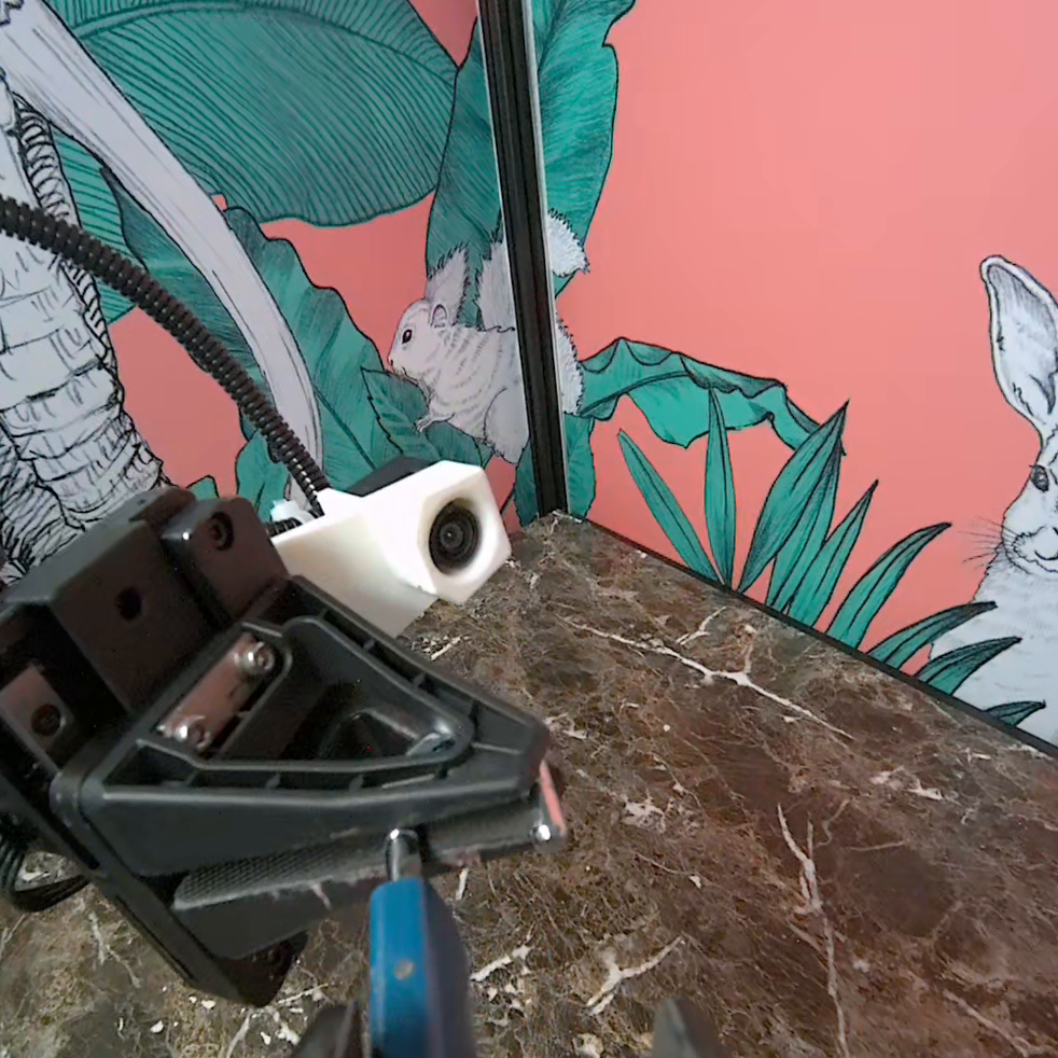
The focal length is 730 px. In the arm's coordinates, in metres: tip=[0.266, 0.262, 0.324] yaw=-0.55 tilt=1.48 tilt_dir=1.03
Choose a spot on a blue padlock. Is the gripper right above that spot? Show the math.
Blue padlock: at (414, 985)
Going straight down, the gripper lands at: (491, 1045)
Offset right in the picture ≈ -0.011 m
Offset up in the picture ≈ 0.008 m
Picture right, in the arm's axes = (cos(yaw), sin(yaw)) = (cos(-0.55), sin(-0.55)) = (0.853, -0.523)
Picture up, in the arm's axes = (-sin(yaw), cos(yaw)) = (0.523, 0.853)
Move = offset right × picture right + offset up × picture up = -0.011 × (0.853, -0.523) + 0.008 × (0.523, 0.853) = (-0.005, 0.013) m
Goal = tip + move = (0.266, 0.262) + (-0.005, 0.013) = (0.261, 0.275) m
Length of the move = √((-0.005)² + 0.013²) = 0.014 m
Lined up (within 0.02 m)? 0.014 < 0.02, so yes
